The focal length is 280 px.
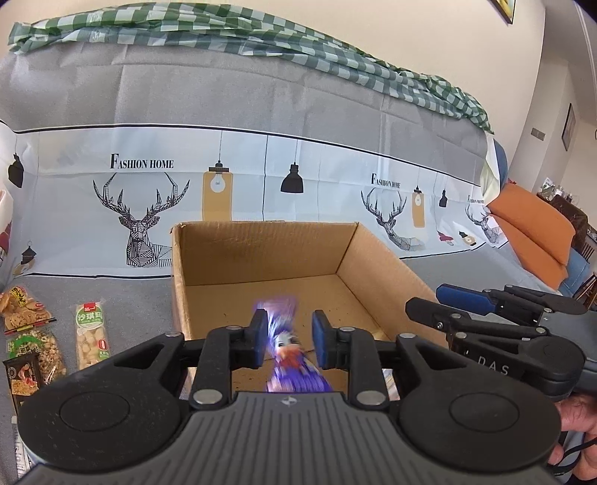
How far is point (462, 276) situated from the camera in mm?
642

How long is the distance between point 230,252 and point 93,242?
0.902 ft

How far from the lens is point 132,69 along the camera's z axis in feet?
1.23

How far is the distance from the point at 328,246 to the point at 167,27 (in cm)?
50.5

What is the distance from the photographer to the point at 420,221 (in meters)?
0.82

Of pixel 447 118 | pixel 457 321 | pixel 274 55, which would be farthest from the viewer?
pixel 447 118

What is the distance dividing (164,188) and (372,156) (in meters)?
0.52

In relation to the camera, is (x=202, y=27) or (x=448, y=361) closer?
(x=448, y=361)

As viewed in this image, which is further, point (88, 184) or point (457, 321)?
point (88, 184)

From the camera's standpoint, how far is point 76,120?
35.5 cm

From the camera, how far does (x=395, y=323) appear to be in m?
0.37

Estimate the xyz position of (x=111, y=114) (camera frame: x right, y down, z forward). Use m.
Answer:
(-0.335, -0.253, 0.391)

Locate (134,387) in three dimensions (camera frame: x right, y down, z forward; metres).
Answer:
(-0.041, 0.036, 0.057)

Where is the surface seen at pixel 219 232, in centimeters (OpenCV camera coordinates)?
(-8.8, -2.2, 33.5)

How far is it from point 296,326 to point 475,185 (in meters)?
1.10

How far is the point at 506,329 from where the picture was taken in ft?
0.42

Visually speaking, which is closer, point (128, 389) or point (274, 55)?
point (128, 389)

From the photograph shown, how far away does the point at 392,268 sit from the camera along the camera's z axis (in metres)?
0.37

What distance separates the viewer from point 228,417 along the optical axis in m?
0.05

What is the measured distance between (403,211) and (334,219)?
0.26m

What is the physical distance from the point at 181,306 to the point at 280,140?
45.5cm

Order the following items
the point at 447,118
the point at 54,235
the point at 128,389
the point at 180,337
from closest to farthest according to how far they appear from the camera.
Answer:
1. the point at 128,389
2. the point at 180,337
3. the point at 54,235
4. the point at 447,118

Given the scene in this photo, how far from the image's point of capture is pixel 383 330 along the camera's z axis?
0.39m
